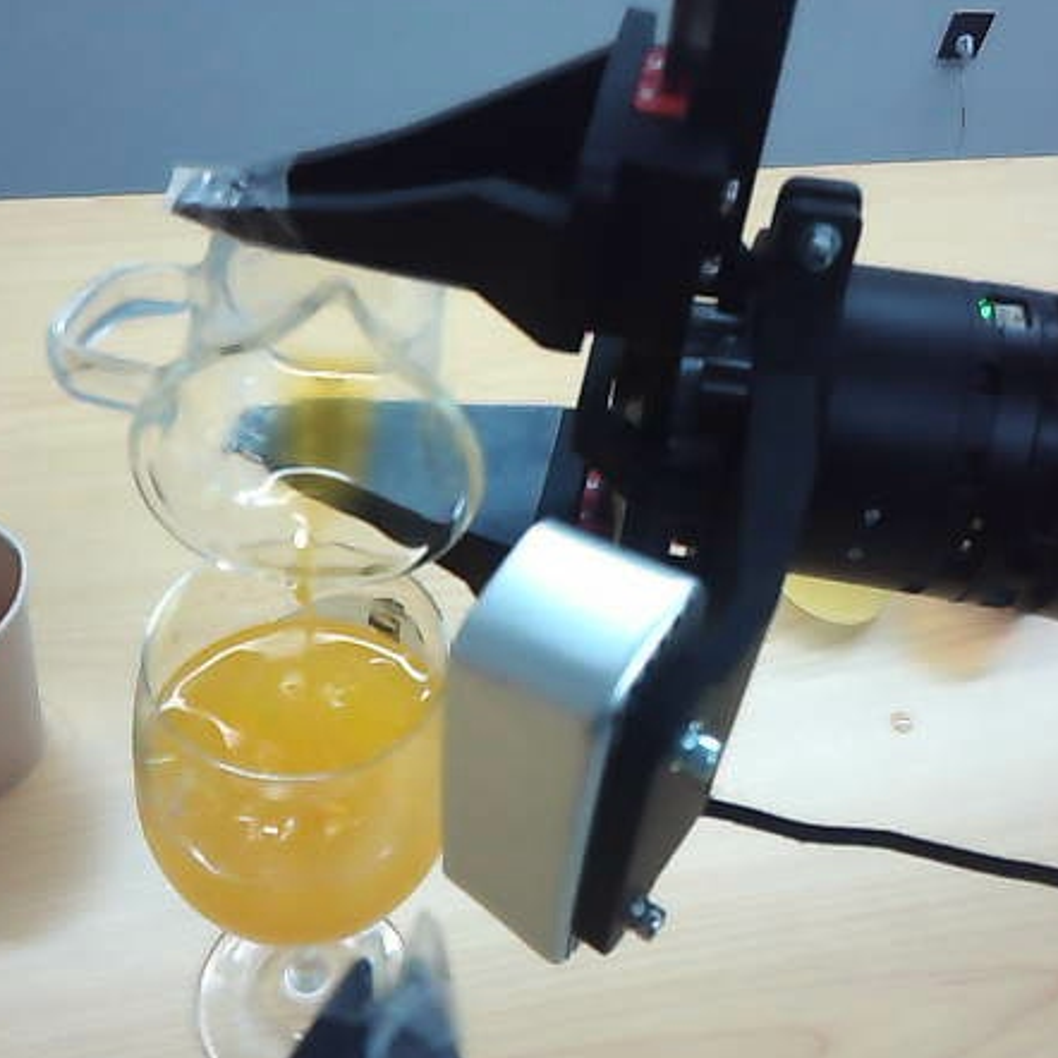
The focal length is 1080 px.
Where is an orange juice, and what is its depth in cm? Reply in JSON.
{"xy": [286, 776], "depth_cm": 23.0}
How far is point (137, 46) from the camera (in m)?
1.60
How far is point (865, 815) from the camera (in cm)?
45.1
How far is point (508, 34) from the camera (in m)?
1.78
